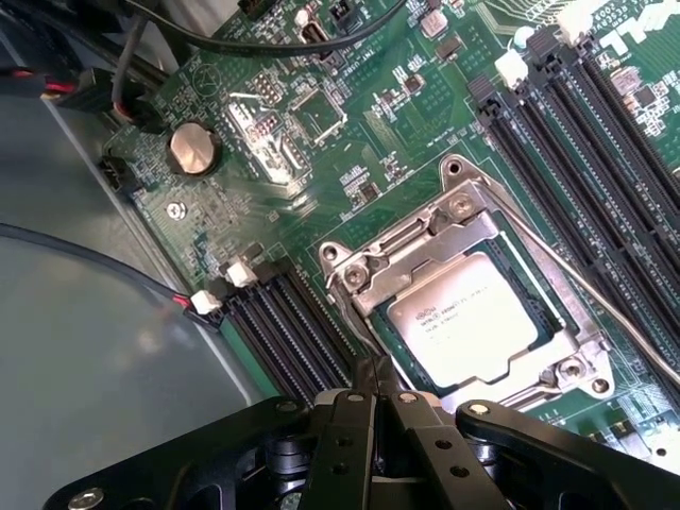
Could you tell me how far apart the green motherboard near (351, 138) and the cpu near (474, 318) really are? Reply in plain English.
roughly 3.2in
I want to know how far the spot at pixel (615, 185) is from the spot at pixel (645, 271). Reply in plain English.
It comes to 1.2in.
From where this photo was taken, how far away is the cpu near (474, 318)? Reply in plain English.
Somewhere near 5.9in.
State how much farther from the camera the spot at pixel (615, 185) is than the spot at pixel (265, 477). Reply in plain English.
It's 1.4in deeper.
